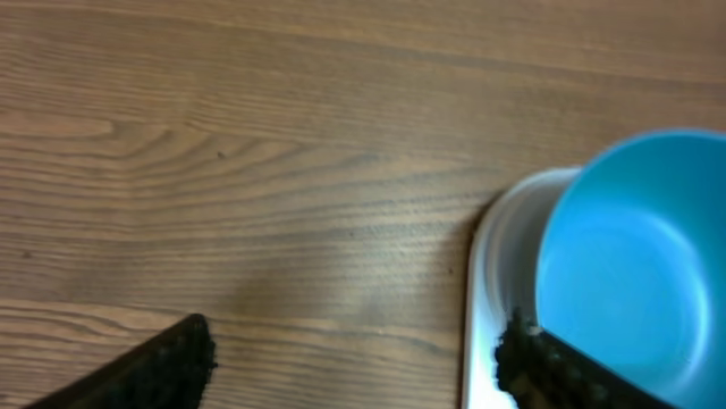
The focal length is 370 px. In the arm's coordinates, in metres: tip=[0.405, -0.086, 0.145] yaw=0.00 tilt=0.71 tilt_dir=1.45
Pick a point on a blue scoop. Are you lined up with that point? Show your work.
Blue scoop: at (631, 283)
Spot straight below the gripper: (336, 312)
Offset right in the picture ≈ 0.175 m
Offset up in the picture ≈ 0.019 m
Picture right, in the arm's axes = (cos(yaw), sin(yaw)) = (cos(0.00), sin(0.00)) = (1.000, 0.000)
Picture up, in the arm's axes = (-sin(yaw), cos(yaw)) = (0.000, 1.000)
Move = offset right × picture right + offset up × picture up = 0.175 × (1.000, 0.000) + 0.019 × (0.000, 1.000) = (0.175, 0.019) m
Goal = tip + move = (0.405, -0.086) + (0.175, 0.019) = (0.580, -0.067) m
Length of the move = √(0.175² + 0.019²) = 0.176 m
Lined up (within 0.02 m)? 0.176 ≥ 0.02, so no
